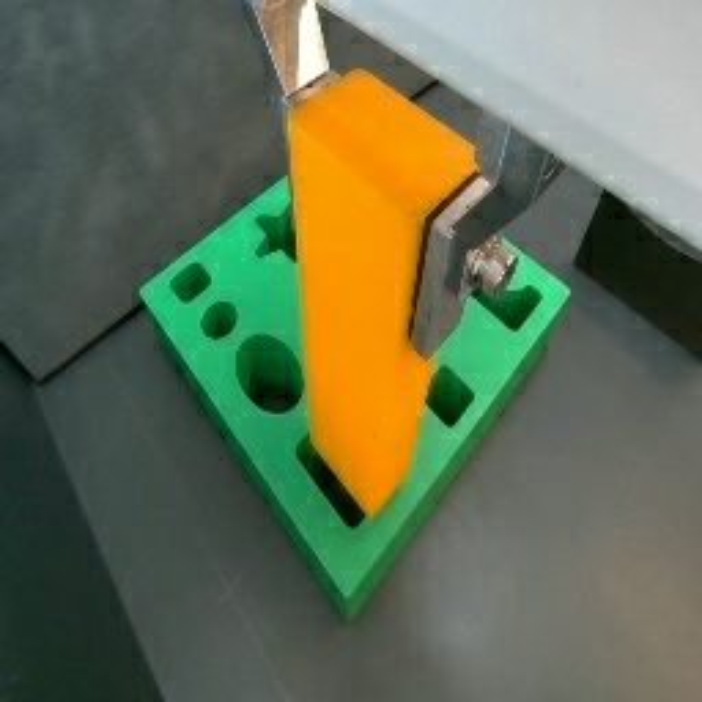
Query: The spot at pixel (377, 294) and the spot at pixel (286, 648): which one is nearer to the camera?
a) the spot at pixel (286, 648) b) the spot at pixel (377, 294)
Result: b
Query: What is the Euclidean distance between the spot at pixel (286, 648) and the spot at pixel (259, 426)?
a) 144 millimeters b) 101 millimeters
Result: b
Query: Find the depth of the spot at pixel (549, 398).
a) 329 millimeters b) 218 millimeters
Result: a
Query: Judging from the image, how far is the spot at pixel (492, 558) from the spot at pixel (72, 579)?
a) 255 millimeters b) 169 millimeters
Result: a
